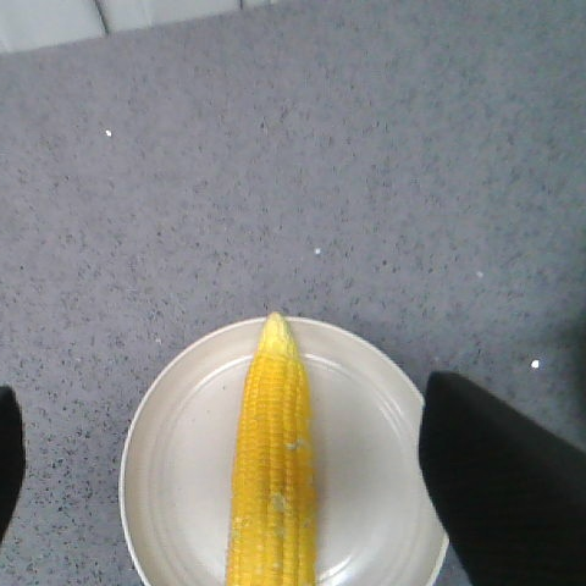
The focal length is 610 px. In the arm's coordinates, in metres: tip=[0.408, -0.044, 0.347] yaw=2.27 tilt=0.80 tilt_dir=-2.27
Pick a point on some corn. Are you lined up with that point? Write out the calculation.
Corn: at (274, 495)
Spot straight below the gripper: (280, 492)
Offset right in the image: about -0.003 m
Offset up in the image: about -0.002 m
Image right, in the arm's axes = (cos(yaw), sin(yaw)) = (cos(2.27), sin(2.27)) = (-0.644, 0.765)
Image up, in the arm's axes = (-sin(yaw), cos(yaw)) = (-0.765, -0.644)
Move = offset right * image right + offset up * image up = -0.003 * (-0.644, 0.765) + (-0.002) * (-0.765, -0.644) = (0.003, -0.001) m
New position = tip + move = (0.408, -0.044) + (0.003, -0.001) = (0.411, -0.045) m
Distance to move = sqrt(0.003^2 + (-0.001)^2) = 0.003 m
Lined up (within 0.02 m)? 0.003 < 0.02, so yes
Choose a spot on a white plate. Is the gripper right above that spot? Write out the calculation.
White plate: at (382, 537)
Spot straight below the gripper: (280, 492)
Offset right in the image: about 0.055 m
Offset up in the image: about -0.022 m
Image right, in the arm's axes = (cos(yaw), sin(yaw)) = (cos(2.27), sin(2.27)) = (-0.644, 0.765)
Image up, in the arm's axes = (-sin(yaw), cos(yaw)) = (-0.765, -0.644)
Move = offset right * image right + offset up * image up = 0.055 * (-0.644, 0.765) + (-0.022) * (-0.765, -0.644) = (-0.019, 0.056) m
New position = tip + move = (0.408, -0.044) + (-0.019, 0.056) = (0.389, 0.012) m
Distance to move = sqrt((-0.019)^2 + 0.056^2) = 0.059 m
Lined up (within 0.02 m)? 0.059 >= 0.02, so no
